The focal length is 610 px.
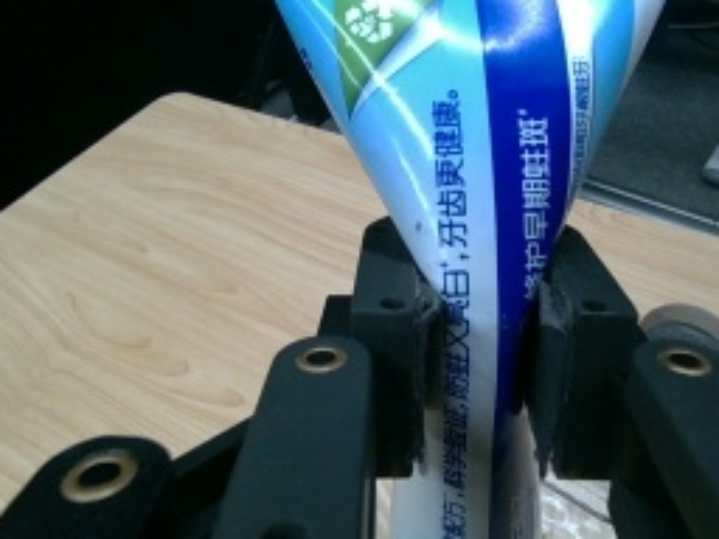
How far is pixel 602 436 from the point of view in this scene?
3.02 inches

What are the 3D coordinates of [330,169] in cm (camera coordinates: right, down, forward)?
(-2.3, -8.1, 49.7)

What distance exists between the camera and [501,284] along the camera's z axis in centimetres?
8.3

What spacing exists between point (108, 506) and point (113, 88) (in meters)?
1.16

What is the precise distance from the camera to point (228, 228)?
1.570 ft

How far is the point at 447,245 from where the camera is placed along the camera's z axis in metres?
0.08

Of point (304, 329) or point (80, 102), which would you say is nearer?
point (304, 329)

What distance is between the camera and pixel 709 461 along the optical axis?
0.05m

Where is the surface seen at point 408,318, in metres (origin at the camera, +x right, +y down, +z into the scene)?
(0.006, 0.006, 0.076)

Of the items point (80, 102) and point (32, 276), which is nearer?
point (32, 276)

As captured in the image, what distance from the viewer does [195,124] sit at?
59.2 cm

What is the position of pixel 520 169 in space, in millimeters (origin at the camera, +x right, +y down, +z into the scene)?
(21, -13, 78)

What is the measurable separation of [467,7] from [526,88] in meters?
0.01

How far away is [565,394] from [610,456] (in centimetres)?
1.1

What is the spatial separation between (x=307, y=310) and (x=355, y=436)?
34.5 cm

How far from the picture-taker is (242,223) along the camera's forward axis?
1.568 feet

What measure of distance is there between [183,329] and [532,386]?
361mm

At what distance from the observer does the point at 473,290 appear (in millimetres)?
84

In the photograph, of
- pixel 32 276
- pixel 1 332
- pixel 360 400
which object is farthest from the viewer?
pixel 32 276

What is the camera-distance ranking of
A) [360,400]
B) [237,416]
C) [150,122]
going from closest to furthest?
1. [360,400]
2. [237,416]
3. [150,122]

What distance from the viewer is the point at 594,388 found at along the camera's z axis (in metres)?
0.07

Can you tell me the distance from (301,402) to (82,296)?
44.5cm

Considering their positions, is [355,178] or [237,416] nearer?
[237,416]
